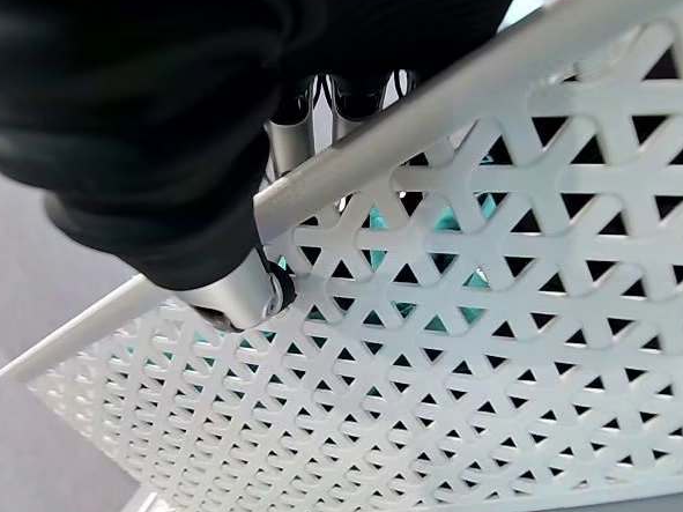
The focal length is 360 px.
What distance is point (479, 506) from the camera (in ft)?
0.52

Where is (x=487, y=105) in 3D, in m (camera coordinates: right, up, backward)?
(0.032, 0.033, -0.084)

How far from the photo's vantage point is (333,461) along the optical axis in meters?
0.17

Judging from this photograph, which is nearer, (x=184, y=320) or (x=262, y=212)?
(x=262, y=212)

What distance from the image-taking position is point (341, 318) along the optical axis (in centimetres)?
12.7

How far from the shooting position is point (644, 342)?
11.6 cm

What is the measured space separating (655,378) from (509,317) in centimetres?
5.3

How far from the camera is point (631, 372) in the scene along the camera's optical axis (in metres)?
0.13

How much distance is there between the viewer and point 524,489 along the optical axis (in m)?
0.15

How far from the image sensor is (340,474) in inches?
6.59

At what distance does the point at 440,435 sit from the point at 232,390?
92mm

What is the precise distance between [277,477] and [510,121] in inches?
7.39

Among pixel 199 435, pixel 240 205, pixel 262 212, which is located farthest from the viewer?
pixel 199 435

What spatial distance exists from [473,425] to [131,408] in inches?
6.31

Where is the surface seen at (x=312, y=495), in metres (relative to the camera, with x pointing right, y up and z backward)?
(-0.015, -0.125, -0.181)

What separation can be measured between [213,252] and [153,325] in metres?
0.09

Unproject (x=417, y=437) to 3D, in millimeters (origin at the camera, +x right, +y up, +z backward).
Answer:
(33, -78, -153)

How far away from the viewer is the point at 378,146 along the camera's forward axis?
0.297 feet

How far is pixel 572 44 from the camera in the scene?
0.233 ft

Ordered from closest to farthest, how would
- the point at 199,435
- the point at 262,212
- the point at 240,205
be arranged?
the point at 240,205 < the point at 262,212 < the point at 199,435

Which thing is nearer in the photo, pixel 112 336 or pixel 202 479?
pixel 112 336

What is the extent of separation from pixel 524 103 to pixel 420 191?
0.097ft

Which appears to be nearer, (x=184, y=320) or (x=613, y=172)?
(x=613, y=172)
